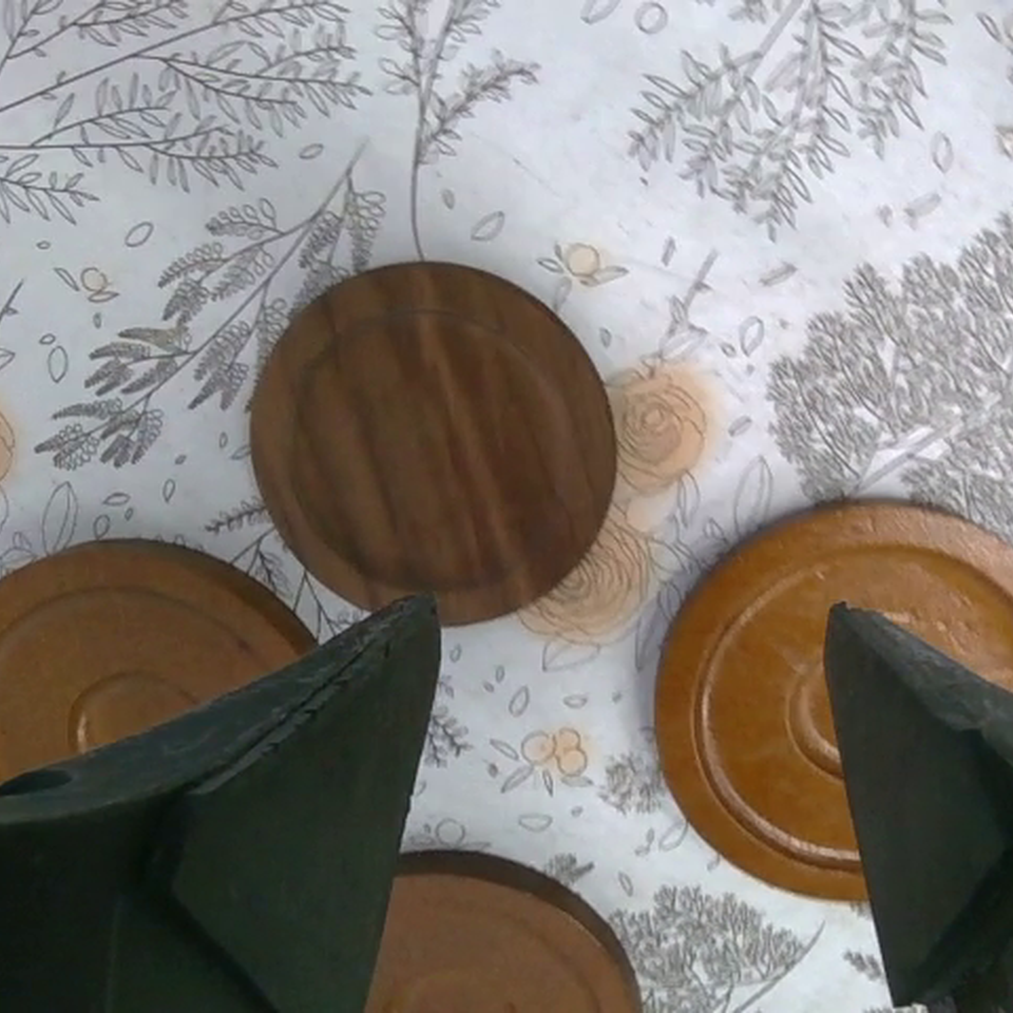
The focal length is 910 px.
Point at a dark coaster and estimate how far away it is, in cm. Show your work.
Location: (433, 437)
Edge pixels: (249, 406), (615, 474)
Span in the image = sqrt((615 - 249)^2 + (474 - 406)^2) = 372 px
Real span ≈ 9.0 cm
Distance from the camera = focal length * real span / span in the image = 910 * 9.0 / 372 = 22.0 cm
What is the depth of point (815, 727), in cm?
23.5
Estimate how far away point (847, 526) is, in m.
0.22
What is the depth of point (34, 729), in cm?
23.9
